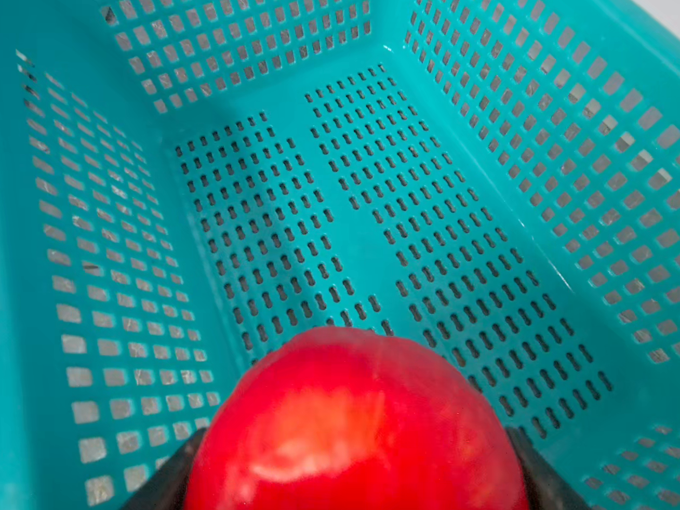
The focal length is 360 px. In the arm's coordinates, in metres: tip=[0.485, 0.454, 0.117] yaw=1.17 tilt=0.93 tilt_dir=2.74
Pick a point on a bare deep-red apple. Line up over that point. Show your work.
Bare deep-red apple: at (358, 458)
Where the gripper would land: (353, 452)
Offset right in the image ≈ 0.001 m
Offset up in the image ≈ -0.001 m
Image right, in the arm's axes = (cos(yaw), sin(yaw)) = (cos(1.17), sin(1.17)) = (0.390, 0.921)
Image up, in the arm's axes = (-sin(yaw), cos(yaw)) = (-0.921, 0.390)
Move = offset right × image right + offset up × image up = 0.001 × (0.390, 0.921) + (-0.001) × (-0.921, 0.390) = (0.001, 0.001) m
Target = tip + move = (0.485, 0.454) + (0.001, 0.001) = (0.486, 0.455) m
Length of the move = √(0.001² + 0.001²) = 0.001 m
Lined up already (within 0.02 m)? 0.001 < 0.02, so yes
